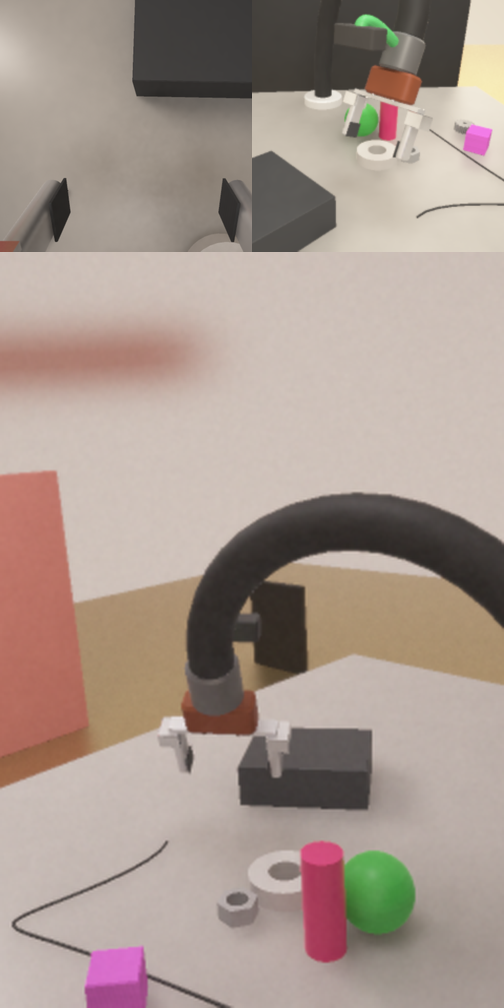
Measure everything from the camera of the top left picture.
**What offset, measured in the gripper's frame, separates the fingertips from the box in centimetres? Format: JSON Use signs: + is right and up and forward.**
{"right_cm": 6, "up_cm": 7, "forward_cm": 7}

